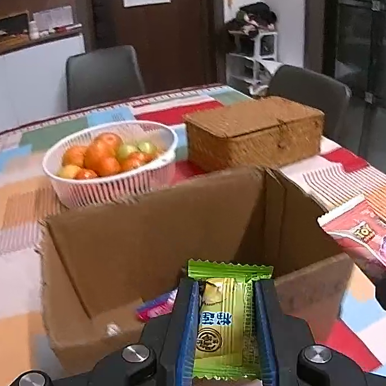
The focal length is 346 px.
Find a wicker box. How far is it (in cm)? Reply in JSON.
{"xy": [256, 132], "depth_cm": 59.8}
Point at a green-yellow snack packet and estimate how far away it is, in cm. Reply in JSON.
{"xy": [226, 328], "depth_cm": 11.8}
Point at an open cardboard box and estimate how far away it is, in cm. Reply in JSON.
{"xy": [140, 253], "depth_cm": 34.6}
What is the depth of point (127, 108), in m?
1.05
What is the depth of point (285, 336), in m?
0.09
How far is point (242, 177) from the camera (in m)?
0.35
